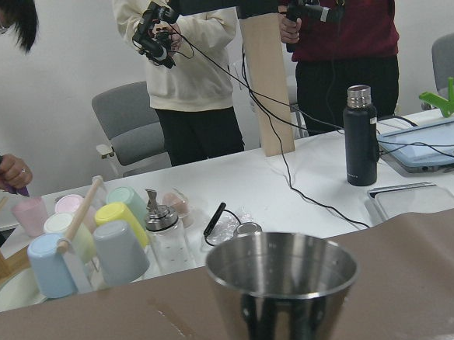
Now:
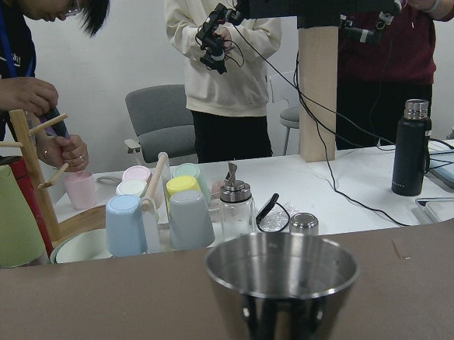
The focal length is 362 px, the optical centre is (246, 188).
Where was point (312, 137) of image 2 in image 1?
[268, 130]
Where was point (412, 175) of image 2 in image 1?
[364, 164]
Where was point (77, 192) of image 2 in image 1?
[28, 220]
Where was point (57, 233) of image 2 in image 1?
[6, 269]
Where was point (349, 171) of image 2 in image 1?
[308, 162]
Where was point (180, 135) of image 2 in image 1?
[154, 133]
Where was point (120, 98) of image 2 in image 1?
[87, 102]
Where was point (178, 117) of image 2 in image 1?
[149, 115]
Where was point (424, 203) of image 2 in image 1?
[374, 196]
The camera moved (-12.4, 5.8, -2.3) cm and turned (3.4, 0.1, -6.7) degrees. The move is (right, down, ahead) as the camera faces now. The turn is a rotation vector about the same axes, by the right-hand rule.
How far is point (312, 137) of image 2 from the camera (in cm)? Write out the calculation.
Match in image 1: (268, 130)
Lens distortion: small
Without the rotation = (268, 130) rotated by (-3.4, -0.1, 6.7) degrees = (273, 155)
Parallax in x = 273 - 312 = -39 px
Pixels from centre = 273 - 246 = 27 px
Depth = (focal length * move right - pixels from centre * move ahead) / parallax = (362 * (-12.4) - 27 * (-2.3)) / (-39) = (-4488.8 - (-62.1)) / (-39) = -4426.7 / (-39) = 113.5 cm
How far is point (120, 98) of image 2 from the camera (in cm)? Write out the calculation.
Match in image 1: (87, 102)
Lens distortion: small
Without the rotation = (87, 102) rotated by (-3.4, -0.1, 6.7) degrees = (98, 107)
Parallax in x = 98 - 120 = -22 px
Pixels from centre = 98 - 246 = -148 px
Depth = (focal length * move right - pixels from centre * move ahead) / parallax = (362 * (-12.4) - (-148) * (-2.3)) / (-22) = (-4488.8 - 340.4) / (-22) = -4829.2 / (-22) = 219.5 cm
